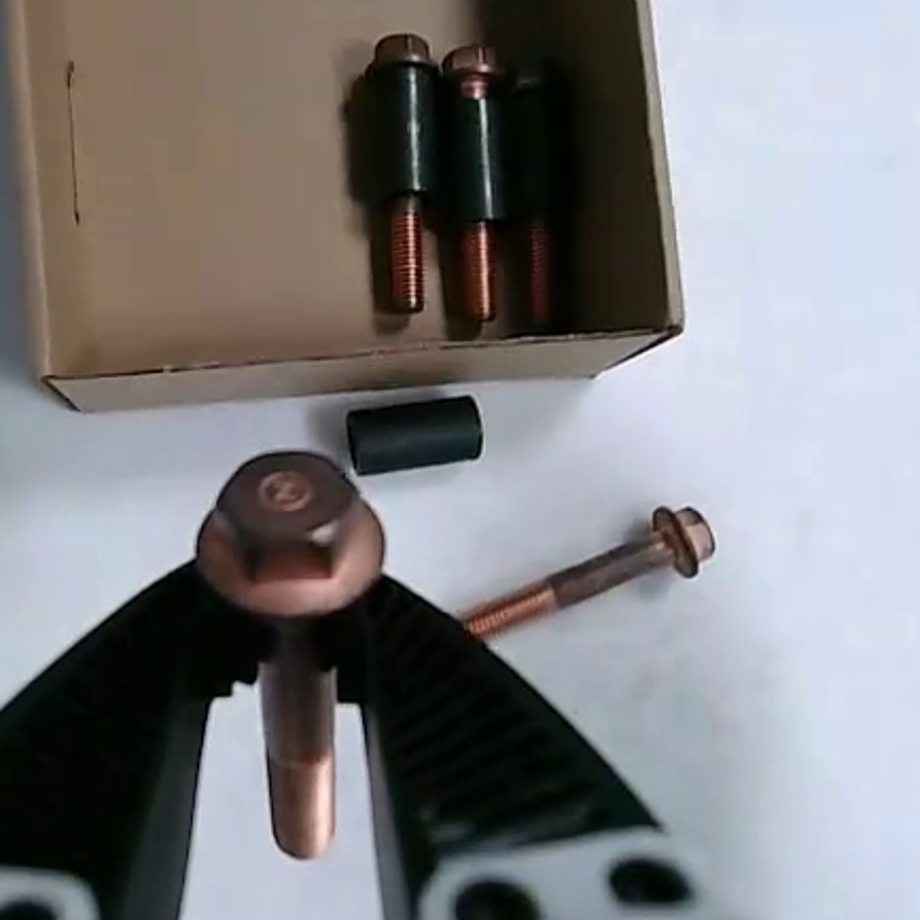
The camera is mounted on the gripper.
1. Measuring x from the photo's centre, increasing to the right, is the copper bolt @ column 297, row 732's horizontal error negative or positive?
negative
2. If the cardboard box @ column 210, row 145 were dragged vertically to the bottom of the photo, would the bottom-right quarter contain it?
no
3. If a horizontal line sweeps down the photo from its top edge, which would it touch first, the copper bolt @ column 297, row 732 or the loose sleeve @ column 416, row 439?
the loose sleeve
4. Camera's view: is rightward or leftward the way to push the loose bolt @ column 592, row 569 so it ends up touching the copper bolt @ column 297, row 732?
leftward
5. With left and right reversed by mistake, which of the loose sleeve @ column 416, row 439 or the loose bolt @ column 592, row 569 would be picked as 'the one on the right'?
the loose sleeve
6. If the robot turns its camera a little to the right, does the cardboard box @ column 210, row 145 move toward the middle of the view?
no
